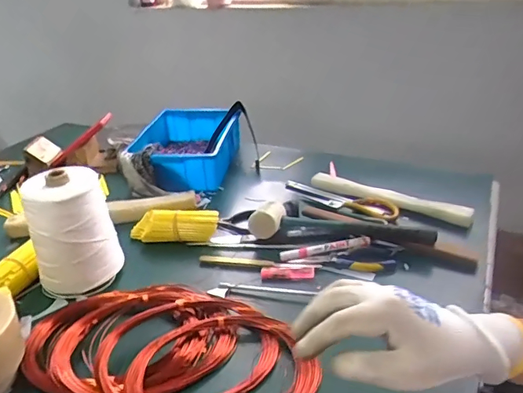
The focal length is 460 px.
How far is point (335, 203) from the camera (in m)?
0.856
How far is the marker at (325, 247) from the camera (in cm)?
71.3
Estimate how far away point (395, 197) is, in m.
0.841
